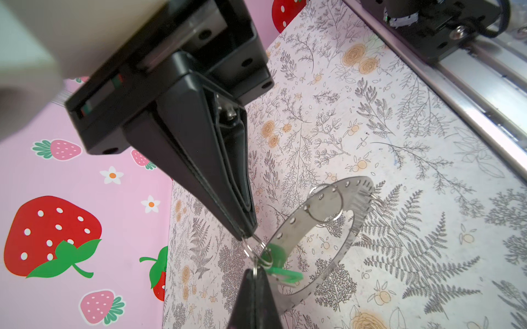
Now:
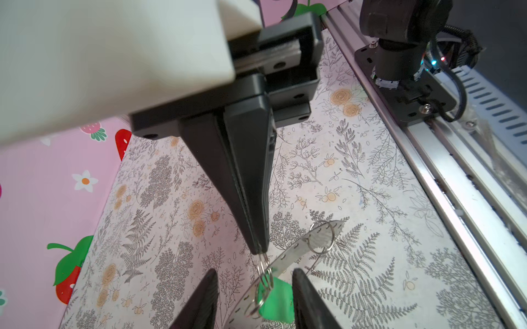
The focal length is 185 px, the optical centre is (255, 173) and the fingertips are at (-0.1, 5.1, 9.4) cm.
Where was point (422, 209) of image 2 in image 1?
[471, 152]
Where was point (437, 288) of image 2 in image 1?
[504, 236]
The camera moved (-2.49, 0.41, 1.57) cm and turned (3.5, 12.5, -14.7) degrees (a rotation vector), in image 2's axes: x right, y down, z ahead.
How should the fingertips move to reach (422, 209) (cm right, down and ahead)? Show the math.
Same point in image 1: (471, 152)
Lens distortion: small
Without the rotation = (471, 152) rotated by (-3.5, -12.5, 14.7) degrees = (392, 207)
Disparity in x = 392 − 422 = -30 px
Pixels from centre = 392 − 255 = 137 px
Depth = (focal length × move right − pixels from centre × move ahead) / disparity = (185 × (-2.49) − 137 × 1.57) / (-30) = (-460.65 − 215.09) / (-30) = -675.74 / (-30) = 22.5 cm
Right of the camera ≈ 20.4 cm
Down from the camera ≈ 4.1 cm
Offset = (right, down, depth) − fingertips = (20.4, 4.1, 22.5) − (-0.1, 5.1, 9.4) = (20.5, -1.0, 13.1) cm
If I closed now, would that point be between the fingertips? no
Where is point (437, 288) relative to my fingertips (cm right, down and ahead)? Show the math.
Same point in image 1: (504, 236)
Lens distortion: small
Without the rotation = (504, 236) rotated by (-3.5, -12.5, 14.7) degrees = (401, 280)
Disparity in x = 401 − 437 = -36 px
Pixels from centre = 401 − 255 = 146 px
Depth = (focal length × move right − pixels from centre × move ahead) / disparity = (185 × (-2.49) − 146 × 1.57) / (-36) = (-460.65 − 229.22) / (-36) = -689.87 / (-36) = 19.2 cm
Right of the camera ≈ 19.1 cm
Down from the camera ≈ 11.2 cm
Offset = (right, down, depth) − fingertips = (19.1, 11.2, 19.2) − (-0.1, 5.1, 9.4) = (19.2, 6.1, 9.8) cm
If I closed now, would that point be between the fingertips? no
